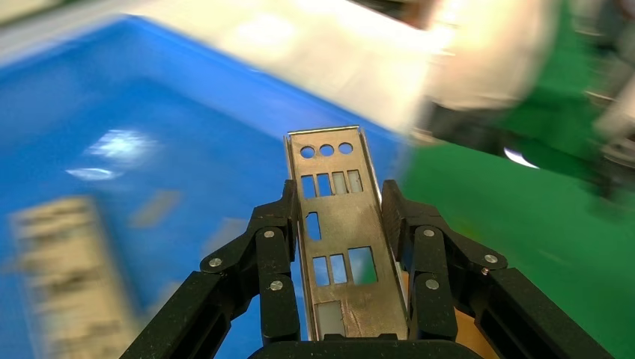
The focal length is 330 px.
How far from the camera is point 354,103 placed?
0.427 metres

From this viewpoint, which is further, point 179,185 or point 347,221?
point 179,185

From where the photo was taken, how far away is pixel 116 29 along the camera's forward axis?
351 mm

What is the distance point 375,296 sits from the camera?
0.484ft

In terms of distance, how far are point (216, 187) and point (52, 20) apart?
1.262 feet

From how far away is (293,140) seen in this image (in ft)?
0.606

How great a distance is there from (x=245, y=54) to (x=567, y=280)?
68.0 cm

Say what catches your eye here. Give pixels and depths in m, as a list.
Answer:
- plate (338, 247): 0.158 m
- tray (89, 96): 0.354 m

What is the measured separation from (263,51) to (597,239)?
74.0 cm

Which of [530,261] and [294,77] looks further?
[530,261]

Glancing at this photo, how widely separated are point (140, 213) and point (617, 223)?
2.913 feet

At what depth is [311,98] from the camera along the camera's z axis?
13.14 inches

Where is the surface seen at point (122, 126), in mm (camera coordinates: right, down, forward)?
(-206, -60, 340)

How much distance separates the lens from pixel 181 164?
32.5 centimetres

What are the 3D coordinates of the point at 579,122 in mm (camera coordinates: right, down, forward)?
(910, -214, 1122)

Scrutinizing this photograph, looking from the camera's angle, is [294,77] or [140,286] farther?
[294,77]

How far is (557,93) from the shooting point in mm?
1099

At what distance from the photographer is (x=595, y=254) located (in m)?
0.633
